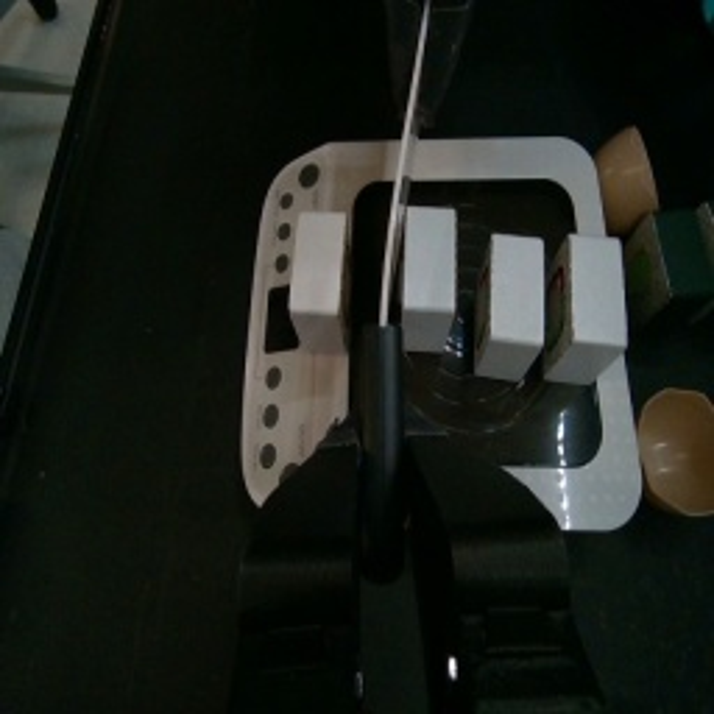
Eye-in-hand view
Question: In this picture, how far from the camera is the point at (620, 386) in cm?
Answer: 20.0cm

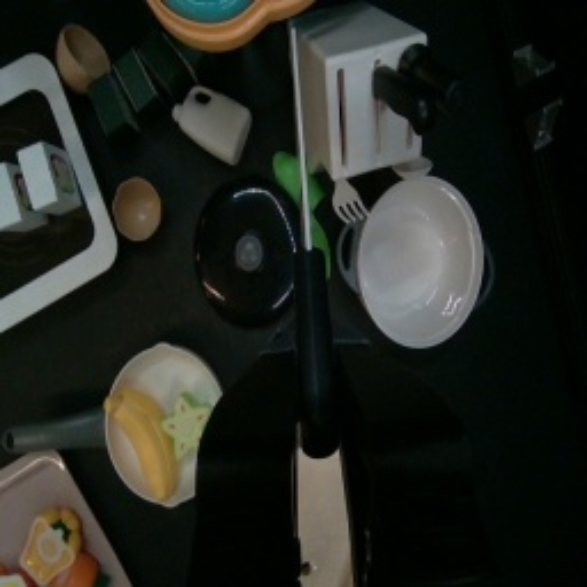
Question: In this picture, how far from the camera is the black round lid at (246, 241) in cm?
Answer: 32.7cm

